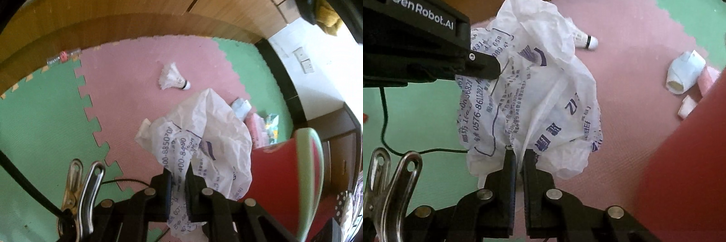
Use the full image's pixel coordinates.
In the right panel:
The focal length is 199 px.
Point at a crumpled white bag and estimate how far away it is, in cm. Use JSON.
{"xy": [534, 94], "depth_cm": 13.3}
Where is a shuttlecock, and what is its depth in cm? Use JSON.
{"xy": [587, 41], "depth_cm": 36.3}
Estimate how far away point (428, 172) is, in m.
0.312
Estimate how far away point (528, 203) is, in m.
0.078
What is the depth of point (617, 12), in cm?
41.2
